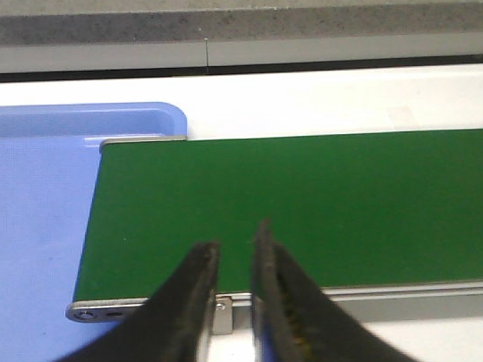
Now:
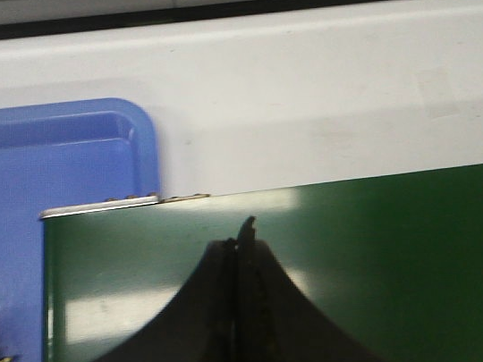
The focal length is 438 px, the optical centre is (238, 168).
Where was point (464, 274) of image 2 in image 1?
[417, 198]
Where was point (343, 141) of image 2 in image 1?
hidden
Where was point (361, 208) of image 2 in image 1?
[335, 154]
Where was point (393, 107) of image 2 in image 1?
[369, 127]
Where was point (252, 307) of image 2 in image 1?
on the gripper
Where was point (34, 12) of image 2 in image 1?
[113, 58]
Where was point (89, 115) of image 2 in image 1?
[141, 110]
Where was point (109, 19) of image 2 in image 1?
[162, 70]
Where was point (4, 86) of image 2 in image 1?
[82, 103]
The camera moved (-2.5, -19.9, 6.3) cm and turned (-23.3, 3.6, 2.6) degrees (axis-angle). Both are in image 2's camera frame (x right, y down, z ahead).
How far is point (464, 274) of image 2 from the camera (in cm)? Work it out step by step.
Match in image 1: (417, 198)
Lens distortion: small
With the camera's turn undone = (417, 198) rotated by (23.3, -3.6, -2.6) degrees = (392, 7)
Disparity in y = 7 - 274 = -267 px
Pixels from centre = 7 - 168 = -161 px
Depth = (focal length * move down - pixels from centre * move ahead) / disparity = (438 * (-19.9) - (-161) * 6.3) / (-267) = (-8716.2 - (-1014.3)) / (-267) = -7701.9 / (-267) = 28.8 cm
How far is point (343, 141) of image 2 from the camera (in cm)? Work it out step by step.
Match in image 1: hidden, so can't triangulate
Depth ~ 38.5 cm
